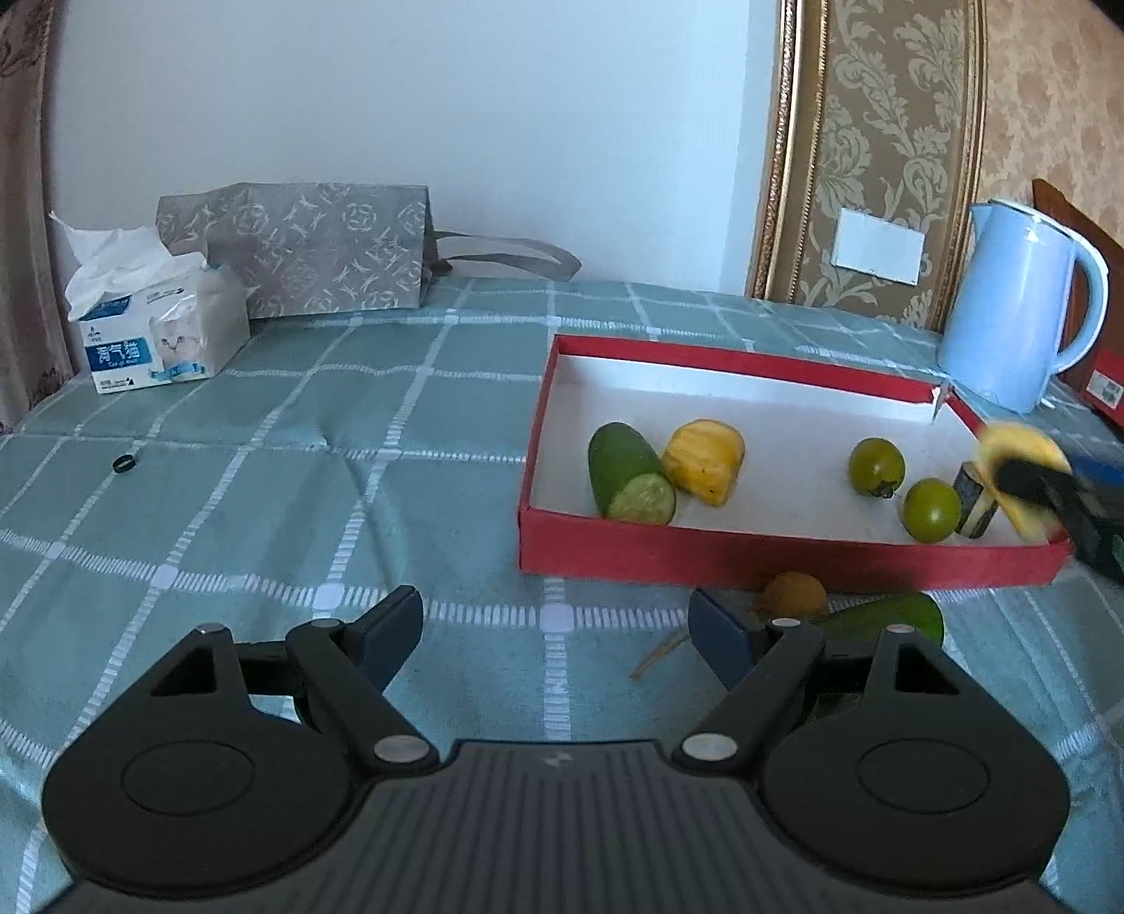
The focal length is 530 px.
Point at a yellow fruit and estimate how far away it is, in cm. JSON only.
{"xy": [704, 455], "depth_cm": 25.1}
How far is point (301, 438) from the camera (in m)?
0.28
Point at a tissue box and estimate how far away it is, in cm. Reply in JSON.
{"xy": [181, 328], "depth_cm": 31.3}
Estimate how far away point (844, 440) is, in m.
0.32
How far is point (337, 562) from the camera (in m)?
0.21
